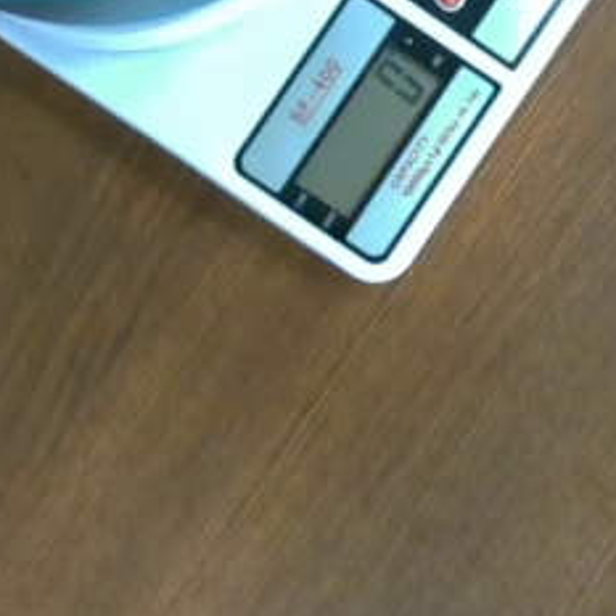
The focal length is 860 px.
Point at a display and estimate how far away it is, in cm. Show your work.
Location: (395, 91)
Endpoints: (322, 200), (415, 61)
Size in the image = √((415 - 322)² + (200 - 61)²) = 167 px
Actual size ≈ 5.1 cm
Distance from the camera = focal length × actual size / size in the image = 860 × 5.1 / 167 = 26.3 cm
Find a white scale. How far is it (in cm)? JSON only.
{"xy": [331, 91], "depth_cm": 26.4}
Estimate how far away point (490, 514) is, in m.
0.272
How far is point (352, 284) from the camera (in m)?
0.280
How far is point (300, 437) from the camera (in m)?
0.278
